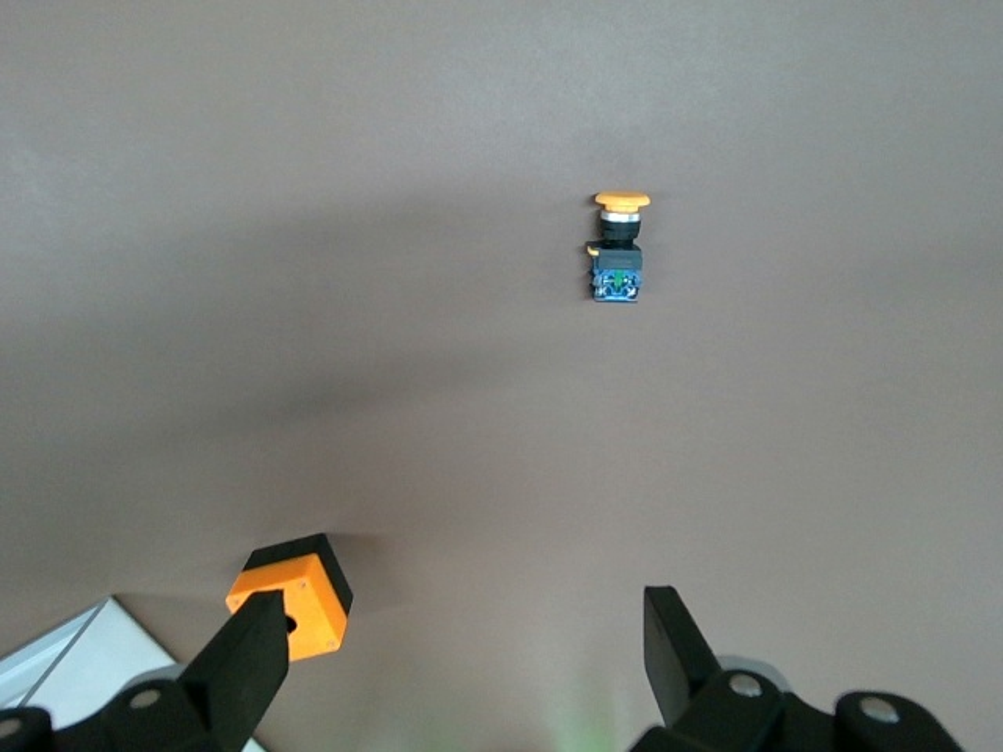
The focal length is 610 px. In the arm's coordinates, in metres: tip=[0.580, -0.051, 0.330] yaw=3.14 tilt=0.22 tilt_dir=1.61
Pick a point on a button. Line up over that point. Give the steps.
Button: pixel (618, 249)
Going straight down, the gripper lands at: (482, 313)
Gap right in the picture ≈ 0.101 m
Gap up in the picture ≈ 0.051 m
Picture right, in the arm's axes = (cos(yaw), sin(yaw)) = (cos(3.14), sin(3.14)) = (-1.000, 0.002)
Picture up, in the arm's axes = (-sin(yaw), cos(yaw)) = (-0.002, -1.000)
Move = gap right × picture right + gap up × picture up = 0.101 × (-1.000, 0.002) + 0.051 × (-0.002, -1.000) = (-0.101, -0.051) m
New position = tip + move = (0.580, -0.051) + (-0.101, -0.051) = (0.479, -0.102) m
Distance to move = √((-0.101)² + (-0.051)²) = 0.113 m
Already lined up (within 0.02 m)? 0.113 ≥ 0.02, so no
